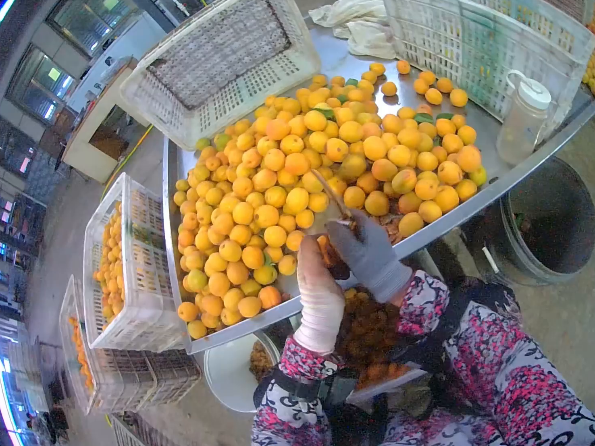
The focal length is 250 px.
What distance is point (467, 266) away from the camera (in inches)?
25.13

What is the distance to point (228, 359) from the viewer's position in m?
0.696

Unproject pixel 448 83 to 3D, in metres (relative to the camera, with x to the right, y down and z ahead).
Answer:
(0.371, -0.353, 0.458)

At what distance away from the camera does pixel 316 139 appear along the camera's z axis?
464mm

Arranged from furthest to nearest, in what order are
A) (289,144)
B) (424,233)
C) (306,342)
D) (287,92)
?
(287,92) → (289,144) → (424,233) → (306,342)

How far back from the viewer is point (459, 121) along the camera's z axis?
411mm

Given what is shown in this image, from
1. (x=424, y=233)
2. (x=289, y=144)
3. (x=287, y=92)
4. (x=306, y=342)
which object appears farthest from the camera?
(x=287, y=92)

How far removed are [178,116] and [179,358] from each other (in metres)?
0.960

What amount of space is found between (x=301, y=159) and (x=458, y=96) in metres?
0.395

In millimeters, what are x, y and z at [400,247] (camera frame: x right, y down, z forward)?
(160, 38, 359)

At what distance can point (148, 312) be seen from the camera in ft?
1.681

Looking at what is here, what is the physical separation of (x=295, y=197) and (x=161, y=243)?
0.491 meters

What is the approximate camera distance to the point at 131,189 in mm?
679

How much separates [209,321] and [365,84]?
668mm

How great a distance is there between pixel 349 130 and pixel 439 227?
0.781 feet

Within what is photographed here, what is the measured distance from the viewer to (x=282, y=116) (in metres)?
0.522

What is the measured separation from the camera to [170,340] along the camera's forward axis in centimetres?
67.5

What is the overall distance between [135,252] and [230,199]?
0.343 m

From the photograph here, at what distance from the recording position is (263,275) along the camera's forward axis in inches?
18.30

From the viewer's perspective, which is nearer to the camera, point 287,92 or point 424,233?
point 424,233

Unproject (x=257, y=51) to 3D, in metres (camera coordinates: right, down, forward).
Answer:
(-0.153, -0.625, 0.732)

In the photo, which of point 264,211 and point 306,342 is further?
point 264,211
